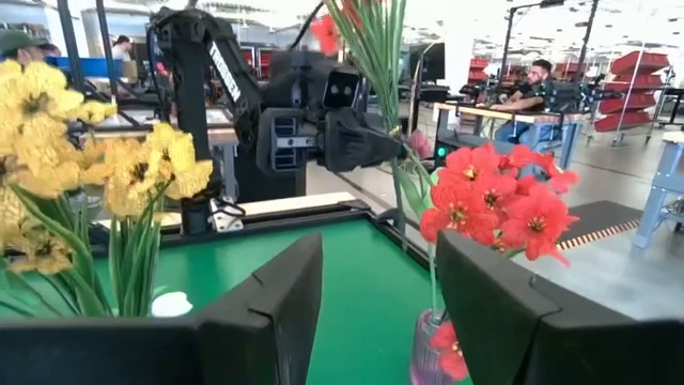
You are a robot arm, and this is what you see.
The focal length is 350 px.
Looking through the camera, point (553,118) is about 3.10m away.
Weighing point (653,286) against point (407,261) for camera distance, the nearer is point (407,261).
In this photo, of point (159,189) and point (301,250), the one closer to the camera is point (301,250).
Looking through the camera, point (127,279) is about 0.23m away.
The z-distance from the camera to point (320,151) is 0.37m.
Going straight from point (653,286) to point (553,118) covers 1.61m.
